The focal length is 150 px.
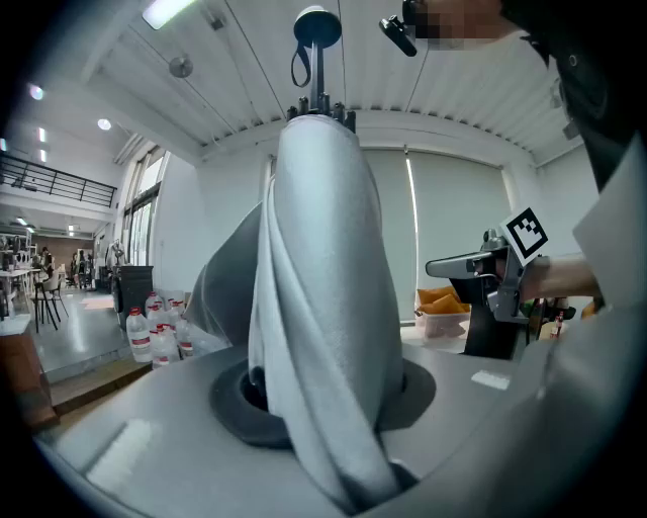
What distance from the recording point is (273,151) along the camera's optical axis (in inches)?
67.64

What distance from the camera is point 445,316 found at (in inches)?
46.20

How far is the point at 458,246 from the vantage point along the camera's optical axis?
148.8cm

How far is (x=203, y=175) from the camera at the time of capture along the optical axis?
1722 millimetres

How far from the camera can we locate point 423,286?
1547mm

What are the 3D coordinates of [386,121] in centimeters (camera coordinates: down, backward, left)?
(-160.1, -135.8, -72.8)

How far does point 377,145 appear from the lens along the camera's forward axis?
1.566 metres

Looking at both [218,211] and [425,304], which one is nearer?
[425,304]

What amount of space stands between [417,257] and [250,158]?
7.712 feet

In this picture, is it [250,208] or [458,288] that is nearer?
[458,288]

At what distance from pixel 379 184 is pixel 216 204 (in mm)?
2032

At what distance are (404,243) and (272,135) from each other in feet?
6.698

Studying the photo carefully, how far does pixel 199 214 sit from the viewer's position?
5.585 feet

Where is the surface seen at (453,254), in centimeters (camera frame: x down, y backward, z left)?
(-4.6, -149.7, -153.0)

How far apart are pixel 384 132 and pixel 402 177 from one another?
0.602 m

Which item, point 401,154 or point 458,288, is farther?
point 401,154

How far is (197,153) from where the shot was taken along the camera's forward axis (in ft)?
5.194
